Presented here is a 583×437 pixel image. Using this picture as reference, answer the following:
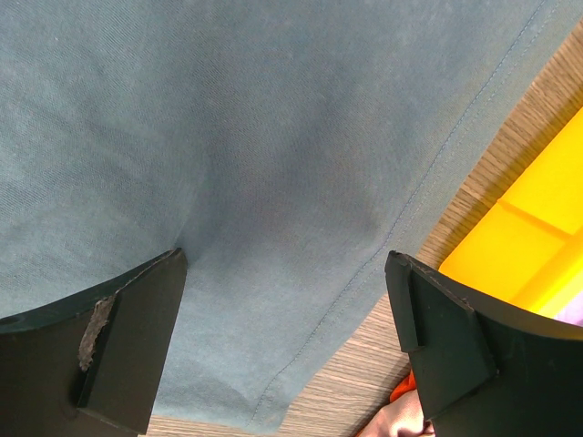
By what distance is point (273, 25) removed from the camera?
0.12 m

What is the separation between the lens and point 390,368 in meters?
0.23

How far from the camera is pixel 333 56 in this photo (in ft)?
0.43

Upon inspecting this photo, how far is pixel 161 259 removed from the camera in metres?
0.13

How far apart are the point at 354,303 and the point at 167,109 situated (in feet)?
0.43

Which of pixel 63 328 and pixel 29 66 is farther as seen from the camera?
pixel 29 66

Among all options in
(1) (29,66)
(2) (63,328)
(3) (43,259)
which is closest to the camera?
(2) (63,328)

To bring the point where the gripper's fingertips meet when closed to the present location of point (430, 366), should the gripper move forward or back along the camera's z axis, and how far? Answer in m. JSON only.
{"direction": "back", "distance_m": 0.044}

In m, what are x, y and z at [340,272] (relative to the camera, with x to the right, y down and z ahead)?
(0.023, 0.027, 0.177)

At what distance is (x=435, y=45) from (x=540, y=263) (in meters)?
0.10

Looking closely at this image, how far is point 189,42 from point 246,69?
0.81 inches

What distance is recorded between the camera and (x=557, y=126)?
0.580 feet

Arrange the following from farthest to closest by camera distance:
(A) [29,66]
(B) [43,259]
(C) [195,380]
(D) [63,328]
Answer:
(C) [195,380] → (B) [43,259] → (A) [29,66] → (D) [63,328]

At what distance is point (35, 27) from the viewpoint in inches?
4.13

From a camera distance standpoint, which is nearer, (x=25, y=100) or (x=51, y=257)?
(x=25, y=100)

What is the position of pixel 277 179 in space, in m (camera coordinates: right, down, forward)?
(-0.006, -0.016, 0.146)

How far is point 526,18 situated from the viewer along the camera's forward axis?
14.5cm

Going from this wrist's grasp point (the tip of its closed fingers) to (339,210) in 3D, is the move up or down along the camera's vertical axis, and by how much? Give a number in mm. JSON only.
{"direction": "up", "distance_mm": 21}

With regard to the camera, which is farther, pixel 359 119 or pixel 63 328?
pixel 359 119

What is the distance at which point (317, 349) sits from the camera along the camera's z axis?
0.655 feet

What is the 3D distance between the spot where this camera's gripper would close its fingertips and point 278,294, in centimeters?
3.0

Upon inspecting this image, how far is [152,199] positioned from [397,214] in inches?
4.32

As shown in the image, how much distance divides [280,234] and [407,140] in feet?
0.23

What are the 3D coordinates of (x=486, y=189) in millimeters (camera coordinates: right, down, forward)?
(100, -15, 183)

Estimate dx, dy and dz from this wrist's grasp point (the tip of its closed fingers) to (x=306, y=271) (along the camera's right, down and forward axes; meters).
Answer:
(0.009, 0.007, 0.021)

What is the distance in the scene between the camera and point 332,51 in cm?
13.1

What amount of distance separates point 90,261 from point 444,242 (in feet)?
0.55
